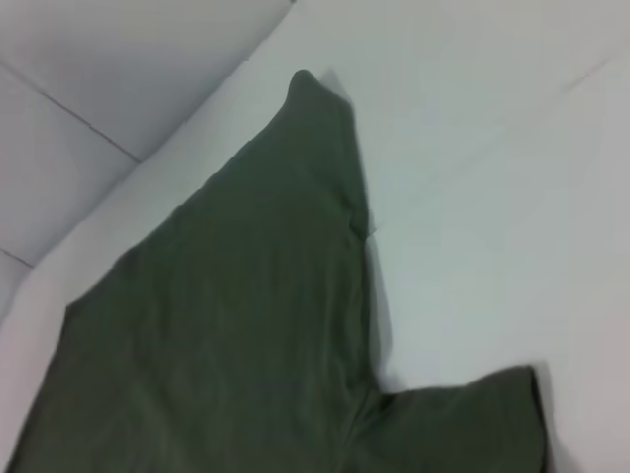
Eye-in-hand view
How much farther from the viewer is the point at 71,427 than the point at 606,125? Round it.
29 centimetres.
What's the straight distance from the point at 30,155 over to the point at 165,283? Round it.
57 centimetres.
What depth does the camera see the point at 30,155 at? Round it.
107 centimetres.
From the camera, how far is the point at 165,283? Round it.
65 centimetres.
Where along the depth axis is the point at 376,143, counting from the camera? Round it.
49 centimetres.
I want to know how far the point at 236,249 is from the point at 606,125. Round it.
34 centimetres.
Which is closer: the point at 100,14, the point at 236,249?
The point at 236,249.
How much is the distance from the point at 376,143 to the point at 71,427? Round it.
41 centimetres.
